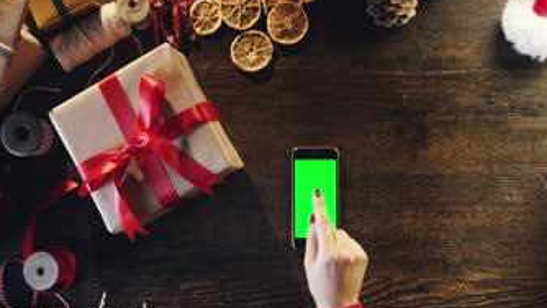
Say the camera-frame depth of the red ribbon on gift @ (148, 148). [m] 0.768 metres
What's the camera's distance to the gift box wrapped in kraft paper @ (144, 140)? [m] 0.765 metres
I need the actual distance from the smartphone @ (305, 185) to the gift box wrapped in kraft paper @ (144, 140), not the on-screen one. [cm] 22.3 centimetres
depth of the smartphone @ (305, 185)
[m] 0.860 metres
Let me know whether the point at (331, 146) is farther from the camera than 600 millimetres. yes
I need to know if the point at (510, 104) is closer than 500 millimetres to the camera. no
